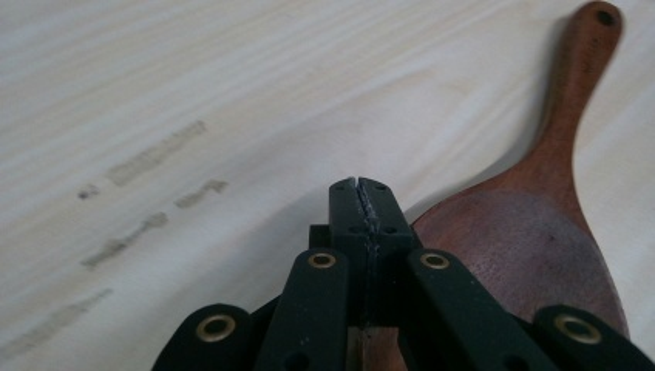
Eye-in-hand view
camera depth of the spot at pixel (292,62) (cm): 14.9
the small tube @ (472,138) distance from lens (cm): No small tube in this image
